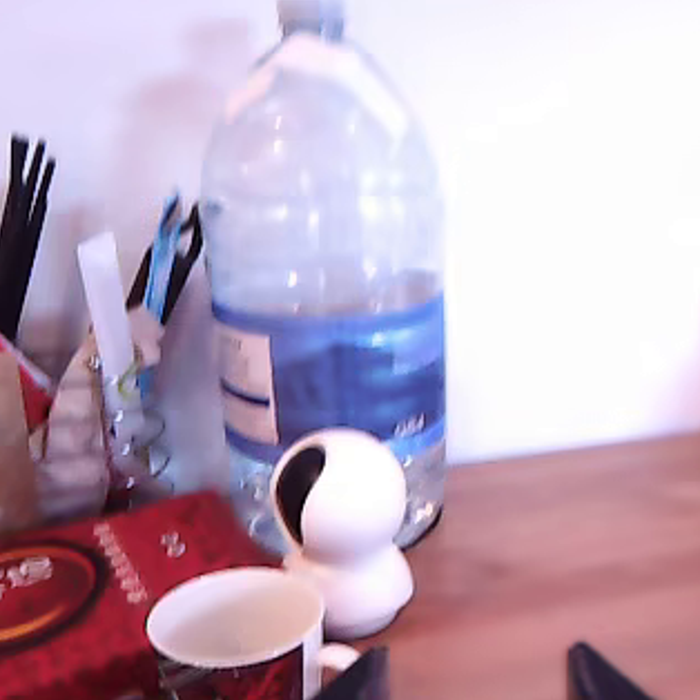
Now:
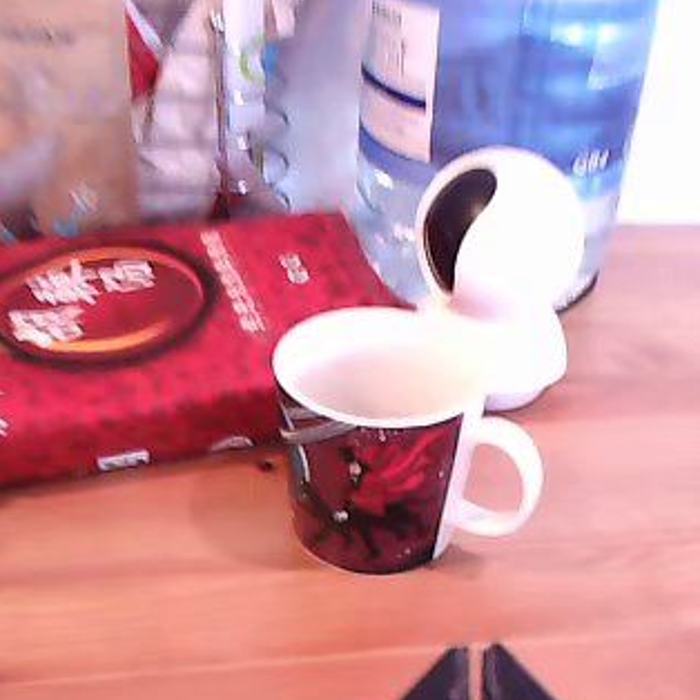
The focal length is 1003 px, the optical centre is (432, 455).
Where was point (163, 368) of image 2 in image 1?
[61, 645]
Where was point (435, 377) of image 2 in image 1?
[282, 618]
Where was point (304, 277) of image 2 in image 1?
[181, 550]
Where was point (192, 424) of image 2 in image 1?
[88, 688]
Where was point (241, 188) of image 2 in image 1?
[130, 482]
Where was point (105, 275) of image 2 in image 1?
[12, 573]
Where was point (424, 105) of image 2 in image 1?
[268, 403]
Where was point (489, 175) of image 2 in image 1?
[319, 451]
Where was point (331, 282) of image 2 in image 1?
[204, 550]
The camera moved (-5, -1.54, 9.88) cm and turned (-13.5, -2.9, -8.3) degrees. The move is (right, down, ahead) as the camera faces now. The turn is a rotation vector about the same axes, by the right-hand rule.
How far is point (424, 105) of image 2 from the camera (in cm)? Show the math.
Match in image 1: (268, 403)
Lens distortion: small
Corrected for the turn = (268, 403) rotated by (13.5, 2.9, 8.3) degrees = (341, 140)
Disparity in x = 341 - 424 = -83 px
Pixels from centre = 341 - 432 = -91 px
Depth = (focal length × move right - pixels from centre × move ahead) / disparity = (1003 × (-5) - (-91) × 9.88) / (-83) = (-5015 - (-899.08)) / (-83) = -4115.92 / (-83) = 49.6 cm
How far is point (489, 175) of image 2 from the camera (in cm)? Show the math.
Match in image 1: (319, 451)
Lens distortion: small
Corrected for the turn = (319, 451) rotated by (13.5, 2.9, 8.3) degrees = (387, 198)
Disparity in x = 387 - 489 = -102 px
Pixels from centre = 387 - 432 = -45 px
Depth = (focal length × move right - pixels from centre × move ahead) / disparity = (1003 × (-5) - (-45) × 9.88) / (-102) = (-5015 - (-444.6)) / (-102) = -4570.4 / (-102) = 44.8 cm
